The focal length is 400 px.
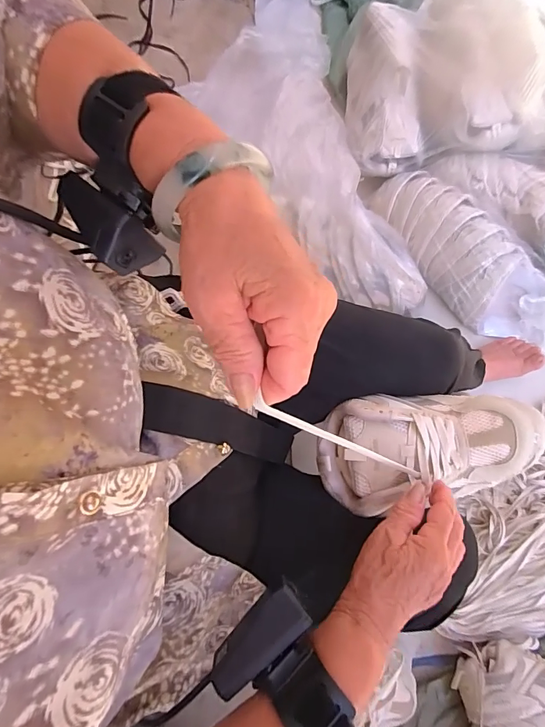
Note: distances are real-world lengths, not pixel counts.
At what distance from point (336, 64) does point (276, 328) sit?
977 millimetres

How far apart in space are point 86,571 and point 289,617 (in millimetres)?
139

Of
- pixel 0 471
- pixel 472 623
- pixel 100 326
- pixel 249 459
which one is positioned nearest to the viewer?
pixel 0 471

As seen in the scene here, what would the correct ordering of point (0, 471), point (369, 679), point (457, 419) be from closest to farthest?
point (0, 471) < point (369, 679) < point (457, 419)

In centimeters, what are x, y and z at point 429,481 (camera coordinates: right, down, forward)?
(15.2, 11.1, 35.9)

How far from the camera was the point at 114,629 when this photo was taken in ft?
0.64

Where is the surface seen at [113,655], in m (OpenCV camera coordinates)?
(-0.066, 0.127, 0.191)

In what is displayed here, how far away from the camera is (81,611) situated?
187 mm

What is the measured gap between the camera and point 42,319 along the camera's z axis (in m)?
0.19

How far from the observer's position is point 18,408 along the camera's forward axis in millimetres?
169

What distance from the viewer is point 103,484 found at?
0.633 feet

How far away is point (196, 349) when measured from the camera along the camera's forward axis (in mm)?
330

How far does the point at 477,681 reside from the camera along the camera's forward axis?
60.4 centimetres

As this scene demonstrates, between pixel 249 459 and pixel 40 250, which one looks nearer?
pixel 40 250

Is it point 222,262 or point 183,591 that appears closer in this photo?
point 222,262

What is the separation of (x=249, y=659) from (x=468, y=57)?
966mm

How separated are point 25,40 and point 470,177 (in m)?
0.72

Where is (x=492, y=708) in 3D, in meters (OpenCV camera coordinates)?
(0.342, 0.525, 0.574)

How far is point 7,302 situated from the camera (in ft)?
0.60

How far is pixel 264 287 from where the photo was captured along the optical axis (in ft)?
0.57

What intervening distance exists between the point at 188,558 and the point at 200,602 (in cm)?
4.6

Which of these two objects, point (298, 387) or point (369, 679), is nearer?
point (298, 387)

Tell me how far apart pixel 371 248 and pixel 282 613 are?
56.5 centimetres
